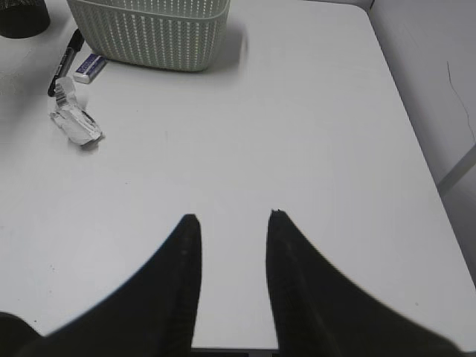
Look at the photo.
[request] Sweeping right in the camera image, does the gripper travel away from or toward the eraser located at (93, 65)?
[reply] away from
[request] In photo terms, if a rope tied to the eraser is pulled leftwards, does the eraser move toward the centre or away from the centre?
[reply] away from the centre
